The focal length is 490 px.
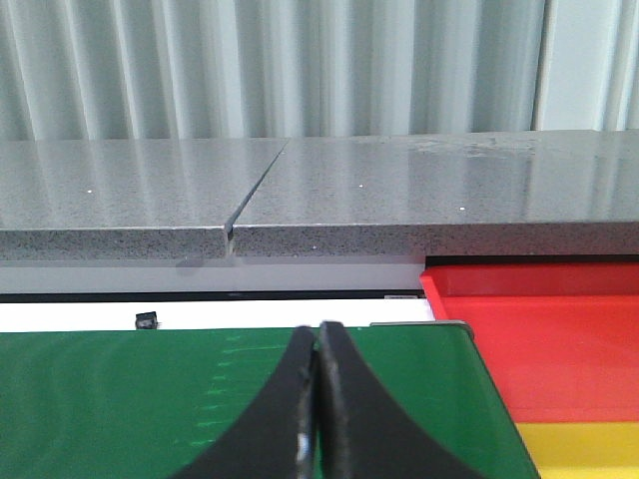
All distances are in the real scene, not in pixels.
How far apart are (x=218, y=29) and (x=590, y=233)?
84.2cm

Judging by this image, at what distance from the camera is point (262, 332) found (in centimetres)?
38.0

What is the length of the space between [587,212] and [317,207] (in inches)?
11.82

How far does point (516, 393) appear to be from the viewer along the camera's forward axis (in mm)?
406

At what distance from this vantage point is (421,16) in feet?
3.376

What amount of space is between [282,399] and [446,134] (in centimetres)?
107.7

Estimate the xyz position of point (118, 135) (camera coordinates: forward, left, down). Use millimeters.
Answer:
(1162, 465, -218)

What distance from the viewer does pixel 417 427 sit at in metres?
0.073

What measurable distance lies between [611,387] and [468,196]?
0.277 m

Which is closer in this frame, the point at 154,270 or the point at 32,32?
the point at 154,270

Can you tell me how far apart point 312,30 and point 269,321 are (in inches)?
30.12

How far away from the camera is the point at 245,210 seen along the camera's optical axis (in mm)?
591

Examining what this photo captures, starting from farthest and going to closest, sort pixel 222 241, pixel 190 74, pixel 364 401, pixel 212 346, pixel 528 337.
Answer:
pixel 190 74, pixel 222 241, pixel 528 337, pixel 212 346, pixel 364 401

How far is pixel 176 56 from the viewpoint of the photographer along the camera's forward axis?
107.1 centimetres

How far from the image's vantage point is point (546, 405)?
39.3cm

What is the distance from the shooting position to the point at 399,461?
0.063 meters

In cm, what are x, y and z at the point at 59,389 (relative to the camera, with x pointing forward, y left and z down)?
(32.5, 16.8, 10.6)

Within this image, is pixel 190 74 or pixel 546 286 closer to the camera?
pixel 546 286

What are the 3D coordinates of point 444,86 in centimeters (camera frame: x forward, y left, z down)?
(106.9, -27.8, -30.7)

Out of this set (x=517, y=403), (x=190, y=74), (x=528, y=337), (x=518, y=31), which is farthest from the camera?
(x=190, y=74)

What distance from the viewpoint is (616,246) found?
0.521 metres

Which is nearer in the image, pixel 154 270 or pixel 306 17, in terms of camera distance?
pixel 154 270

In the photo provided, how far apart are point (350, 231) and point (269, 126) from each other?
67.2 cm
